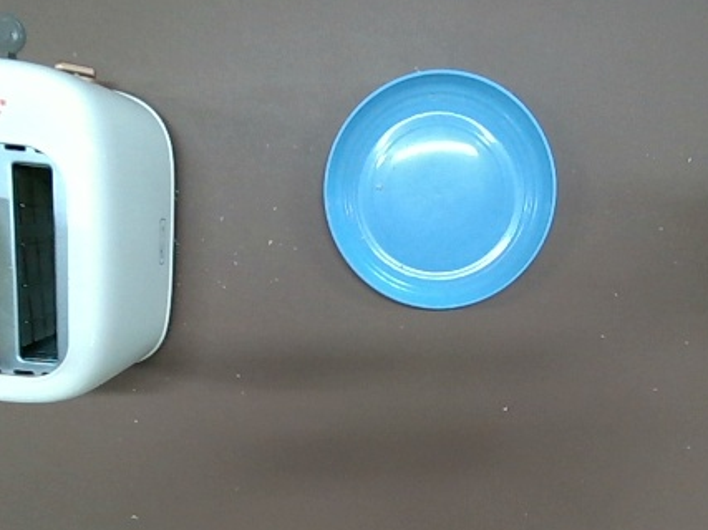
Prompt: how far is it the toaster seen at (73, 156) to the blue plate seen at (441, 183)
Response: ~293 millimeters

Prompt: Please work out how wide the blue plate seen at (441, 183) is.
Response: ~195 millimeters

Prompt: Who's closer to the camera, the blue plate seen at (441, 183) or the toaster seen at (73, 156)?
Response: the toaster

